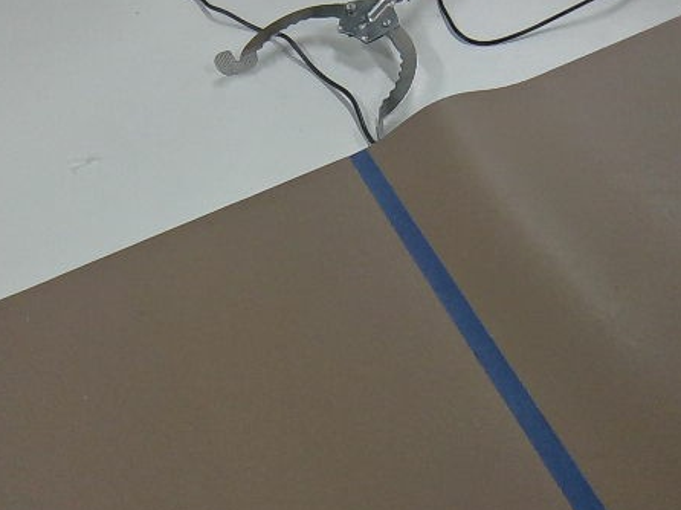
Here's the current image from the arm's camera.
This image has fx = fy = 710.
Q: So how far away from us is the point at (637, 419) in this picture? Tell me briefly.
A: Somewhere near 10.6 inches.
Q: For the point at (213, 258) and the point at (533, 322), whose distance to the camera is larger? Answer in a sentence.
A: The point at (213, 258) is further away.
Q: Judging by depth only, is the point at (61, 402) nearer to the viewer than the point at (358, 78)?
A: Yes
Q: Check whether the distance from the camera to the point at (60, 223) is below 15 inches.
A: No
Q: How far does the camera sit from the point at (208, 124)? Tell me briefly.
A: Roughly 22.1 inches from the viewpoint.
